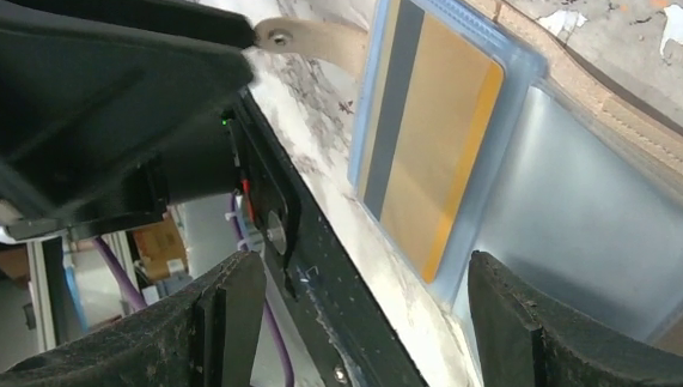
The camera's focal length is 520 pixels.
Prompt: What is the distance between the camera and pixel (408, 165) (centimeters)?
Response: Somewhere near 17.6 cm.

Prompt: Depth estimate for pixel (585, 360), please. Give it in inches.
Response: Around 2.6 in.

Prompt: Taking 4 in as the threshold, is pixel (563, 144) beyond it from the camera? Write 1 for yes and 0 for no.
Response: 1

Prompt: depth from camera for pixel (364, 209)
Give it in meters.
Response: The depth is 0.242 m.

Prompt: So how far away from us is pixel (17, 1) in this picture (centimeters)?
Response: 19.4 cm.

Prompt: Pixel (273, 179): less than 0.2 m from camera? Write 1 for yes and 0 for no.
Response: 0

